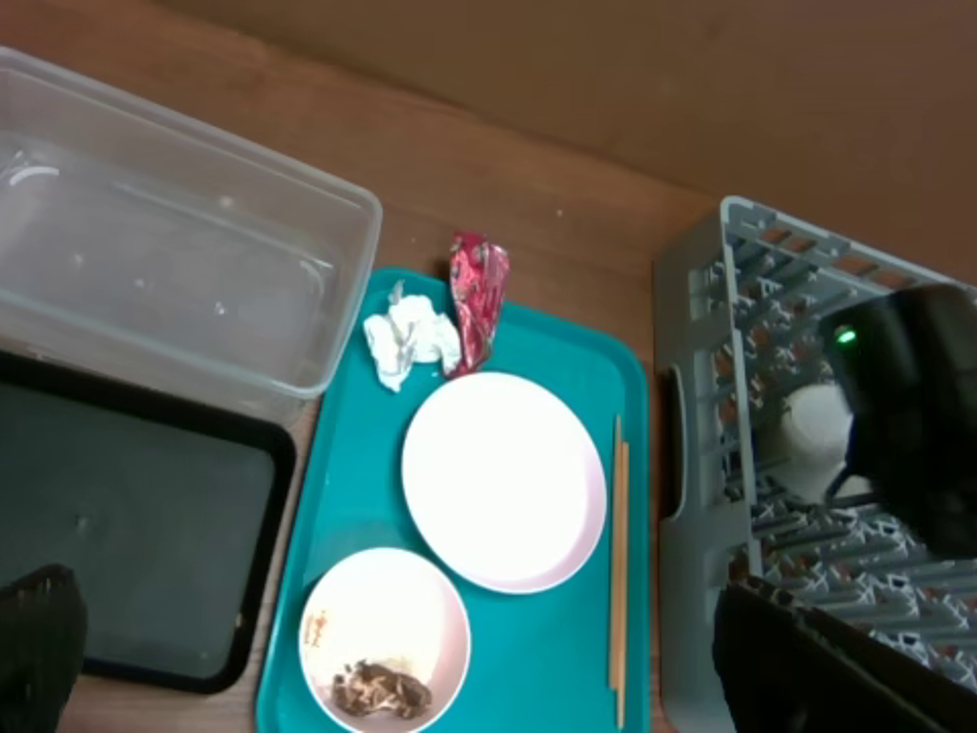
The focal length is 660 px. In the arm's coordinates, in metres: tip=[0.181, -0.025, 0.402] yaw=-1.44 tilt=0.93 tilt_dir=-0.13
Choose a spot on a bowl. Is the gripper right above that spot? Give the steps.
Bowl: pixel (385, 617)
Going straight down, the gripper lands at: (202, 654)
Offset right in the picture ≈ 0.125 m
Offset up in the picture ≈ 0.027 m
Picture right, in the arm's axes = (cos(yaw), sin(yaw)) = (cos(-1.44), sin(-1.44)) = (0.130, -0.991)
Picture up, in the arm's axes = (-sin(yaw), cos(yaw)) = (0.991, 0.130)
Move = offset right · picture right + offset up · picture up = 0.125 · (0.130, -0.991) + 0.027 · (0.991, 0.130) = (0.043, -0.120) m
Goal = tip + move = (0.181, -0.025) + (0.043, -0.120) = (0.224, -0.145) m
Distance to move = √(0.043² + (-0.120)²) = 0.127 m
Lined up (within 0.02 m)? 0.127 ≥ 0.02, so no
